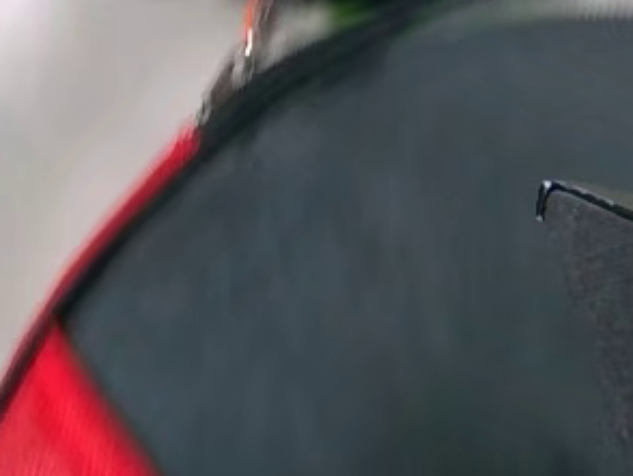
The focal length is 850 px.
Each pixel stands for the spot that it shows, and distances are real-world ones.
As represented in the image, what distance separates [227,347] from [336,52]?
0.230ft

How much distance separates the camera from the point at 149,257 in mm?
183

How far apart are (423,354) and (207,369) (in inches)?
1.64

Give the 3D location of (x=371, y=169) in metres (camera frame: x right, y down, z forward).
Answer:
(0.011, -0.015, 0.185)

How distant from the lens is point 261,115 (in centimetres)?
18.8

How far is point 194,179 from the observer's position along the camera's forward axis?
0.615ft

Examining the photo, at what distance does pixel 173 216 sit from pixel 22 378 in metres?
0.05

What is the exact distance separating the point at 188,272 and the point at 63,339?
3.0cm

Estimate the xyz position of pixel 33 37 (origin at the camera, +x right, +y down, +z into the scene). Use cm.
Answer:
(-8.7, -6.2, 24.8)

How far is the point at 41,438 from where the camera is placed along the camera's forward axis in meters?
0.17

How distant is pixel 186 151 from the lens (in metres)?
0.19

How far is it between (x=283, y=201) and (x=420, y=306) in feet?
0.12

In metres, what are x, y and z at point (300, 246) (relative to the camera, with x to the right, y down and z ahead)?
(-0.004, 0.001, 0.180)

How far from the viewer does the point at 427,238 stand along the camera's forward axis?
17.8 centimetres

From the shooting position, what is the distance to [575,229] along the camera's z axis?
106 millimetres

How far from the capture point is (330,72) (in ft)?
0.62

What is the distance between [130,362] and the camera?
6.81 inches
